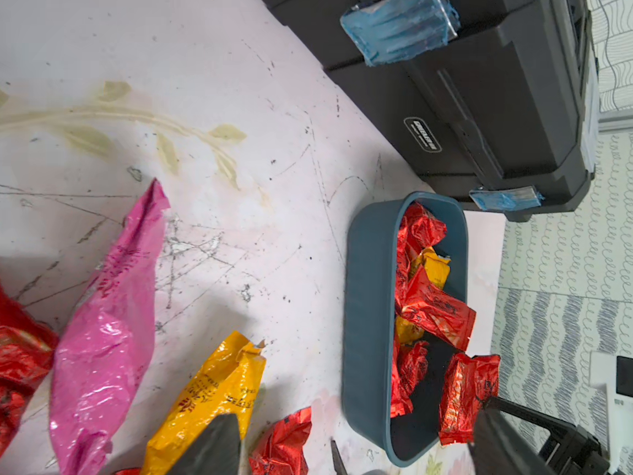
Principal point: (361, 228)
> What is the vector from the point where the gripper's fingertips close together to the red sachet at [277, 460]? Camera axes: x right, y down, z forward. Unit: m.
(-0.056, 0.105, 0.165)
